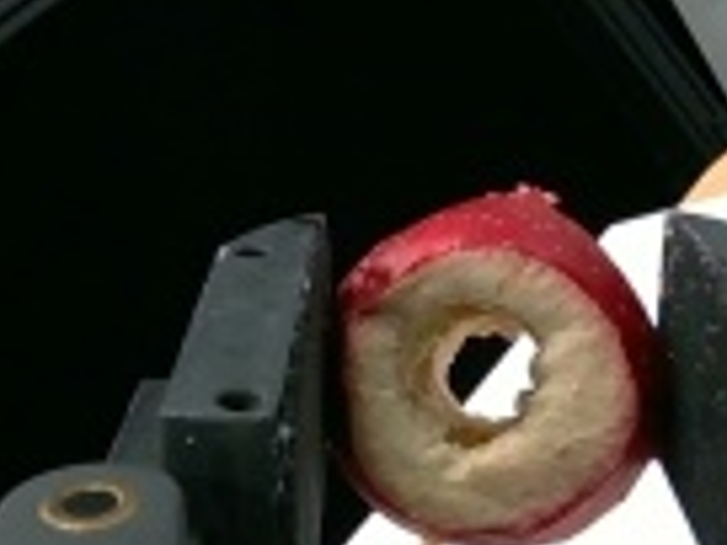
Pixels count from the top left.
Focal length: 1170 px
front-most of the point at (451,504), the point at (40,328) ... The point at (451,504).
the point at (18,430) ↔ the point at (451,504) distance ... 3.9 ft.
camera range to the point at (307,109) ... 4.4 ft.
